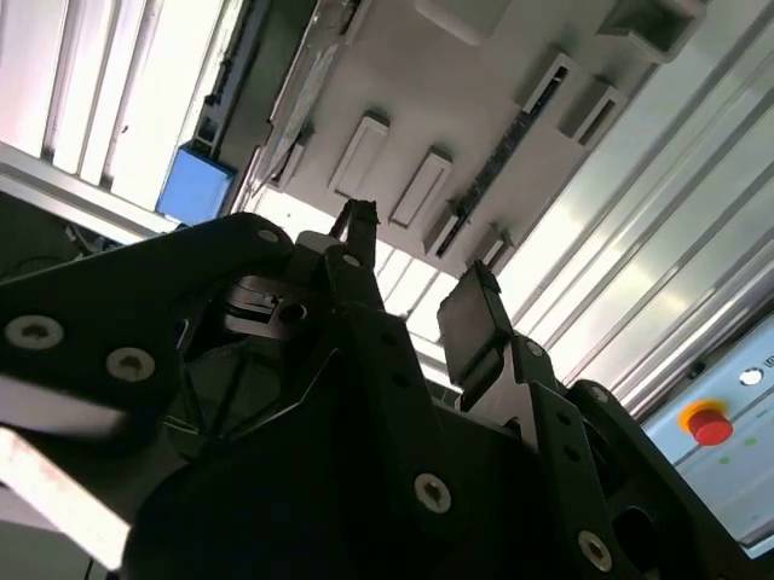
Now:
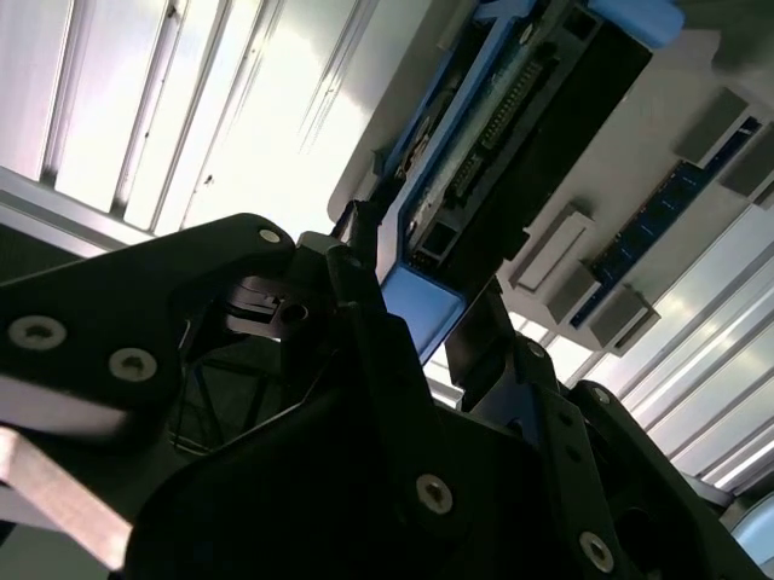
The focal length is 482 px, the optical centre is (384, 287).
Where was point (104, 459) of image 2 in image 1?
on the gripper
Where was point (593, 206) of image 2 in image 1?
[453, 151]
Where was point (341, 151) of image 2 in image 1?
hidden
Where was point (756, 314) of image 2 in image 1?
[616, 253]
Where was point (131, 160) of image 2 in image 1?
[56, 112]
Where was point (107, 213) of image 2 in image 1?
[39, 160]
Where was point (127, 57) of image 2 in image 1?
[44, 21]
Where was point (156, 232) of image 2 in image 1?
[83, 177]
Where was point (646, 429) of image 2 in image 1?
hidden
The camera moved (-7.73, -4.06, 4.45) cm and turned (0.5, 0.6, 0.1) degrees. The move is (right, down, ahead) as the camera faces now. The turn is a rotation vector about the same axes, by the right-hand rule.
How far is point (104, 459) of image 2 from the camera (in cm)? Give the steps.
In image 1: it moves with the camera, so can't triangulate
Estimated depth: about 6.1 cm
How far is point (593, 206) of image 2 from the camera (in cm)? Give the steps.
In image 1: (453, 151)
Lens distortion: small
Without the rotation = (453, 151) rotated by (-0.5, -0.6, -0.1) degrees = (447, 156)
Shift in x = 447 - 593 = -146 px
Pixels from centre = 447 - 384 = 63 px
Depth = (focal length * move right - pixels from centre * move ahead) / shift = (482 * (-7.73) - 63 * 4.45) / (-146) = (-3725.86 - 280.35) / (-146) = -4006.21 / (-146) = 27.4 cm
